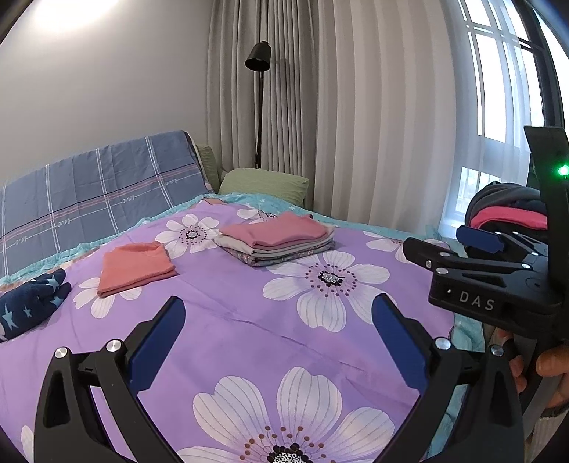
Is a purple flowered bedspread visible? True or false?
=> true
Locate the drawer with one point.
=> not found
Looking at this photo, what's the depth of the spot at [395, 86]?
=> 0.723 metres
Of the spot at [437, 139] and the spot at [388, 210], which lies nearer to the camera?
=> the spot at [437, 139]
